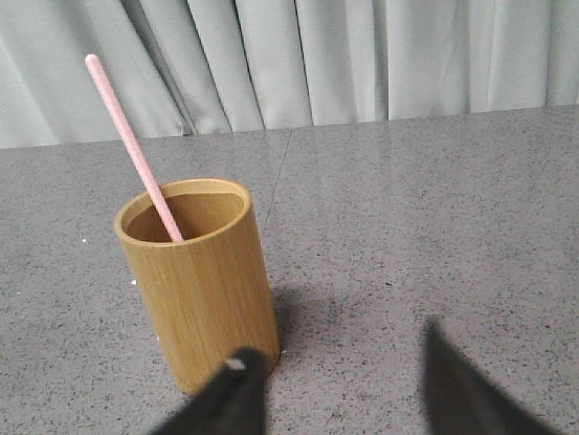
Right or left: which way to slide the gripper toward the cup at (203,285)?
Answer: left
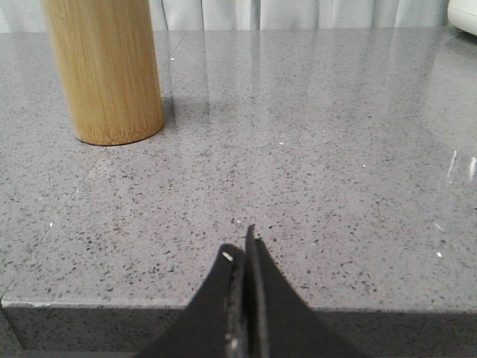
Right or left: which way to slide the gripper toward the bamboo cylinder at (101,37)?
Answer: left
